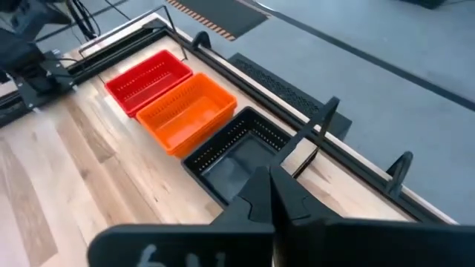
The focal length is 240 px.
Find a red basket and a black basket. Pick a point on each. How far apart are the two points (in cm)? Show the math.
Red basket: pixel (145, 81), depth ≈ 53.2 cm
Black basket: pixel (241, 148), depth ≈ 46.2 cm
Offset in the image plane ≈ 25.6 cm
Depth offset = 53.2 − 46.2 = 7.0 cm
Straight-line distance = √(offset in the image plane² + depth offset²) = √(25.6² + 7.0²) = 26.5 cm
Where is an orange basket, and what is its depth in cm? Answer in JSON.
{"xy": [185, 115], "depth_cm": 50.8}
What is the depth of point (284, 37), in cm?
208.5
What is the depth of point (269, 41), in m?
2.07
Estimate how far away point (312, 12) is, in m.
2.25
